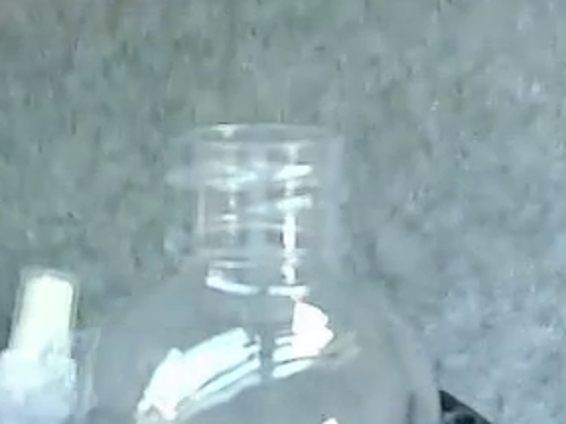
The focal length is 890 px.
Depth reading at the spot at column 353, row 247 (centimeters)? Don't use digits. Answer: twenty-eight centimetres
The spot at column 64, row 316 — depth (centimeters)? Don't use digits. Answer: twenty-six centimetres
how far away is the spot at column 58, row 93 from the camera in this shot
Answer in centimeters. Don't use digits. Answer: twenty-eight centimetres
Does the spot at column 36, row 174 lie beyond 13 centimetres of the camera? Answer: yes
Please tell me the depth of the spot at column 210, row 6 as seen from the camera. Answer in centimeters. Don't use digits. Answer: twenty-nine centimetres
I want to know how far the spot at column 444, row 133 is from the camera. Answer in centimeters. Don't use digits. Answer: twenty-nine centimetres
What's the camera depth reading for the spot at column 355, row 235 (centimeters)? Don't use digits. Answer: twenty-eight centimetres
